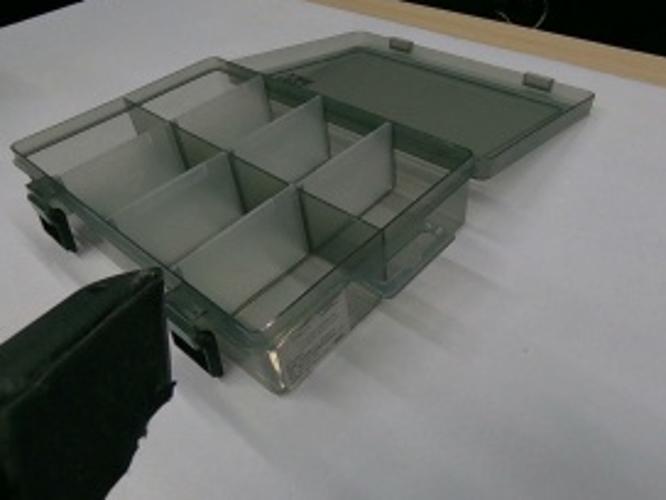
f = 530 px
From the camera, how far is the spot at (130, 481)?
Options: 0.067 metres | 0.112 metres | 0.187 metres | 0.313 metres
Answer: 0.187 metres
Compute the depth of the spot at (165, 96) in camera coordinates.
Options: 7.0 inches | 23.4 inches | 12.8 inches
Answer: 12.8 inches
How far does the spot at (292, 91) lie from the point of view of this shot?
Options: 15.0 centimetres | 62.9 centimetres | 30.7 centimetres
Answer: 30.7 centimetres
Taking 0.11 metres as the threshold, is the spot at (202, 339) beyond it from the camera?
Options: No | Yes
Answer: Yes
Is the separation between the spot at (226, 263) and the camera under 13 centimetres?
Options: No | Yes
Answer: No
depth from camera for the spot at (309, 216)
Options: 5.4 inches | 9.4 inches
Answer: 9.4 inches
